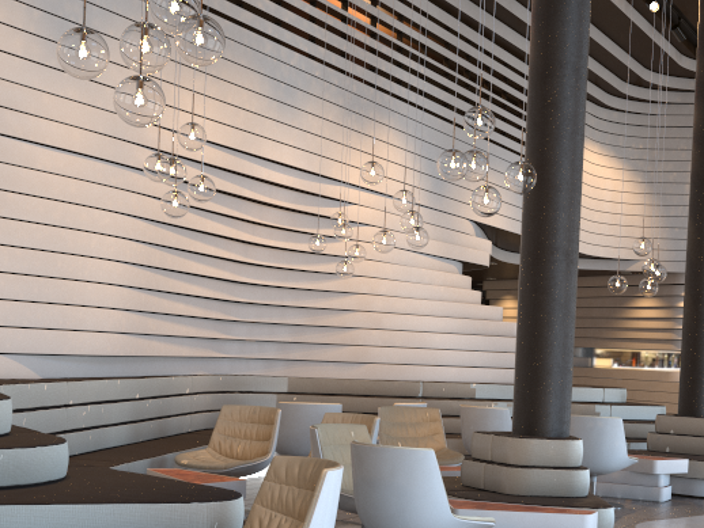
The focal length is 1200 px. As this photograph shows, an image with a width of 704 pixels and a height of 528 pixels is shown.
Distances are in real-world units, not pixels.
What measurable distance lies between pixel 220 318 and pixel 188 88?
2343mm

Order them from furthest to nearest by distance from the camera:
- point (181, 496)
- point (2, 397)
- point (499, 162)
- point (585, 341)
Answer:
point (585, 341) → point (499, 162) → point (2, 397) → point (181, 496)

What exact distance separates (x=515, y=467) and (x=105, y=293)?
358cm

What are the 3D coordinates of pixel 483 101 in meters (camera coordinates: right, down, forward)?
(1.64, -2.02, 15.19)

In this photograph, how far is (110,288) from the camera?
9.23 m

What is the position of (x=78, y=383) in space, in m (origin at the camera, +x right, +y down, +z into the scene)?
(-1.92, 0.85, 8.58)

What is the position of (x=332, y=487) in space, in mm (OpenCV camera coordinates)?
(-77, 844, 4483)

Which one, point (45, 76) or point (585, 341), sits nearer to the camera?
point (45, 76)

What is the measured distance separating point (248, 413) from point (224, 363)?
10.2 feet

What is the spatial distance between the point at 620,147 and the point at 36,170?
41.4 ft

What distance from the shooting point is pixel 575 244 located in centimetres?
758

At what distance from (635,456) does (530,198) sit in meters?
3.81

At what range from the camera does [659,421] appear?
447 inches

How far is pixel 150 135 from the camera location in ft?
31.5

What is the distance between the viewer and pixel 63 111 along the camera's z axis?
8762 mm

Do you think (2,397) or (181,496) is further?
(2,397)

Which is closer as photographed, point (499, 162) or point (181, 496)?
point (181, 496)

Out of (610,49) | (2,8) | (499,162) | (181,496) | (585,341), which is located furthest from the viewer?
(585,341)

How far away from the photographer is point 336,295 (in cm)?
1244

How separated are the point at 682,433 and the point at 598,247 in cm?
815

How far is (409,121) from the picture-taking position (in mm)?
13427

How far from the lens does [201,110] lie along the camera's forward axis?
10.2 m

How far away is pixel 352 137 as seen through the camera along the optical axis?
12.3m
